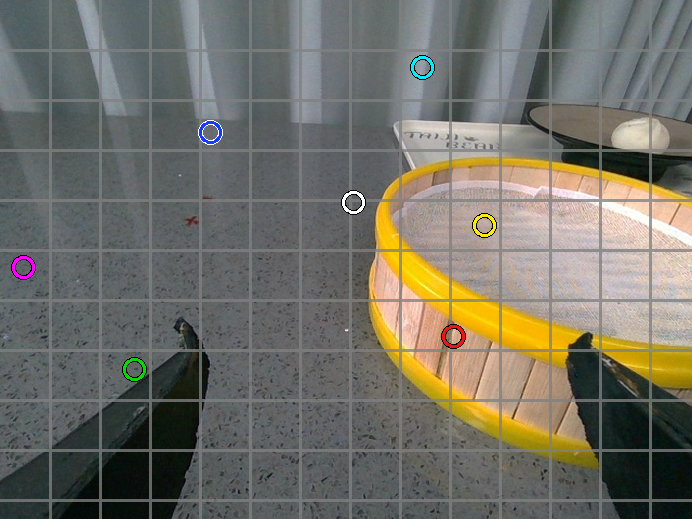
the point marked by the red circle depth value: 0.191 metres
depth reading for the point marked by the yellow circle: 0.320 metres
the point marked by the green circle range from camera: 0.225 metres
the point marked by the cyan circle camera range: 0.622 metres
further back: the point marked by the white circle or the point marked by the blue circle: The point marked by the blue circle
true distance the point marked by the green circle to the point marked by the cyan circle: 0.569 metres
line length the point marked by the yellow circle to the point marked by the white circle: 0.139 metres
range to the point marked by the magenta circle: 0.302 metres
